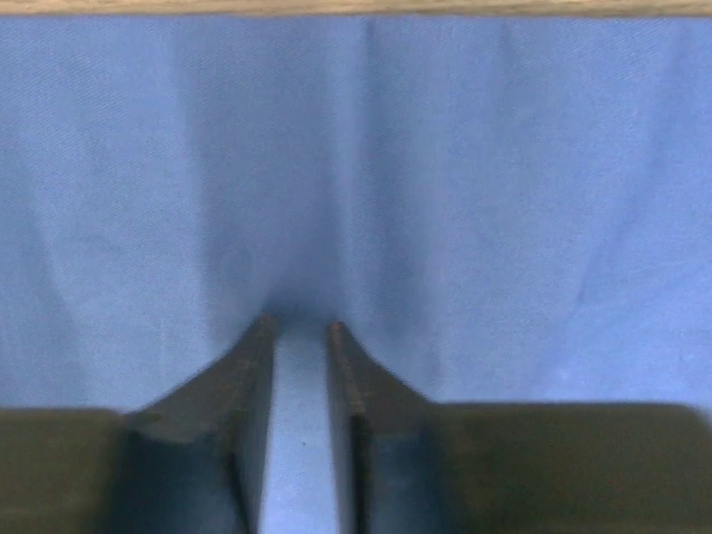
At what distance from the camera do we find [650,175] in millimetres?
143

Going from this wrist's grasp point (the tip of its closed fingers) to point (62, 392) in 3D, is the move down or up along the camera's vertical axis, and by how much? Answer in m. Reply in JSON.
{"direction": "down", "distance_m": 0.021}

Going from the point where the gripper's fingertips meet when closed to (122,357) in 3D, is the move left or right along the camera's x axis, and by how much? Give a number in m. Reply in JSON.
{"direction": "left", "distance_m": 0.055}

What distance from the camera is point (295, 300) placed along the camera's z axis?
5.66 inches

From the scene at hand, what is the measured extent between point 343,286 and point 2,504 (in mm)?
118

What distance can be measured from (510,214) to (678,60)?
0.056m

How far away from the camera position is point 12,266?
130 millimetres

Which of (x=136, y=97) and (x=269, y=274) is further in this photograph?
(x=269, y=274)

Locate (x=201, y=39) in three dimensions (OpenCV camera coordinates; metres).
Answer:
(-0.038, -0.056, 0.116)

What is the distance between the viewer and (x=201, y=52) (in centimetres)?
11.7

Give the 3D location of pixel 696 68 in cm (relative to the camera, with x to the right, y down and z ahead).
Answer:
(8.8, -5.2, 13.4)

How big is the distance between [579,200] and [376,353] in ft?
0.242

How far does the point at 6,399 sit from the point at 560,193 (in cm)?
18.3

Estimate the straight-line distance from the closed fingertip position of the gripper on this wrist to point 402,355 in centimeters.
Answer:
3.4

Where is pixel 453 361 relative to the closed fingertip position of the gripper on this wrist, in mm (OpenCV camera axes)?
(49, 10, 10)

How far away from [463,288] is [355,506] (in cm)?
9.4

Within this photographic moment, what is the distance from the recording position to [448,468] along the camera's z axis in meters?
0.034

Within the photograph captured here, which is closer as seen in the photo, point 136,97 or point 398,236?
point 136,97

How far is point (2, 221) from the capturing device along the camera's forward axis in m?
0.125

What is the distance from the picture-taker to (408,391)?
0.091 m

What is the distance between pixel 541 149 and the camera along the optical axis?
0.137m

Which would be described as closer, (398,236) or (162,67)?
(162,67)

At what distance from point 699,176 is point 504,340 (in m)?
0.071

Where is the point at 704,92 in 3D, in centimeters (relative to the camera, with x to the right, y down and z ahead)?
(9.2, -4.6, 13.7)

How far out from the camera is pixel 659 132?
0.139m
